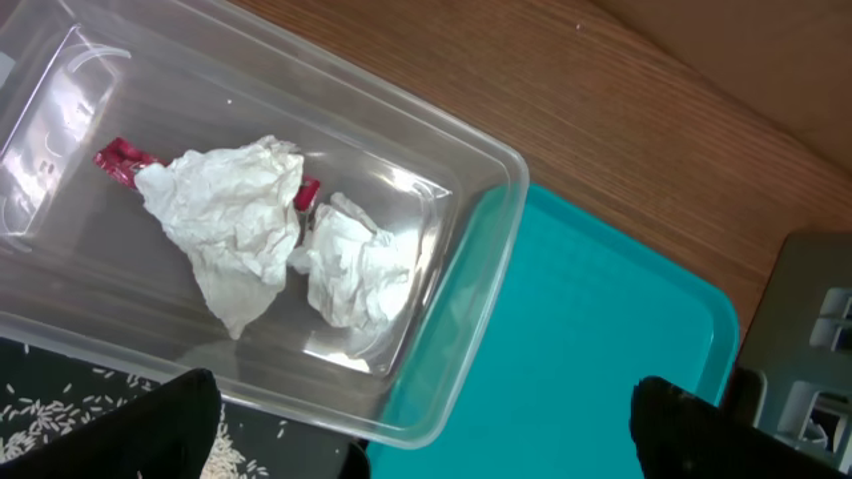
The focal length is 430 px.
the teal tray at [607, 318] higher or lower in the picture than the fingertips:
Higher
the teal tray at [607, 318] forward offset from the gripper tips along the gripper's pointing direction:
25.7 cm
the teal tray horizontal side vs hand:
Right
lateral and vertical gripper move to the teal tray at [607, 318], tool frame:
Right: 16.8 cm, then down: 16.9 cm
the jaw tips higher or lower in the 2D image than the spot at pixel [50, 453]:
Higher
